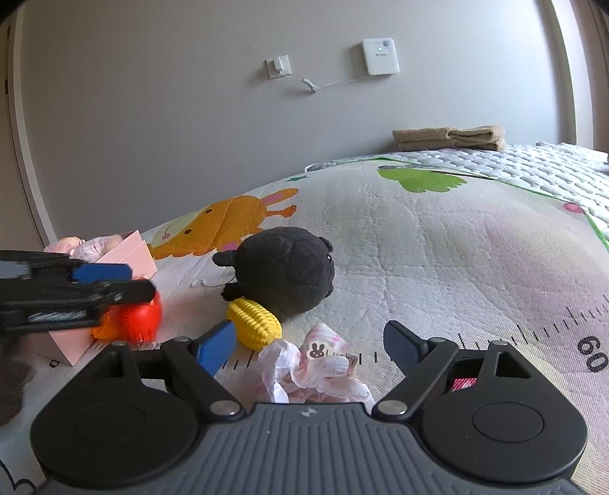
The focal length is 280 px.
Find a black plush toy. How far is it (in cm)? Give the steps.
Pixel: (284, 267)
Edge pixels: (262, 231), (293, 315)
Size in the image = √((293 − 262)² + (315 − 231)²) = 90 px
Real size ≈ 6.9 cm
Distance from the camera = focal length × real size ÷ size in the image = 280 × 6.9 ÷ 90 = 21.5 cm
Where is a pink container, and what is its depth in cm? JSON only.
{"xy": [132, 253], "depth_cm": 32.1}
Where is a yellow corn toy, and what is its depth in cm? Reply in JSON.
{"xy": [257, 325], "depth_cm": 18.5}
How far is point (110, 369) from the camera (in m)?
0.069
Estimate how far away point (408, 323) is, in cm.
18.8
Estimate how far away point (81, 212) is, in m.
1.131
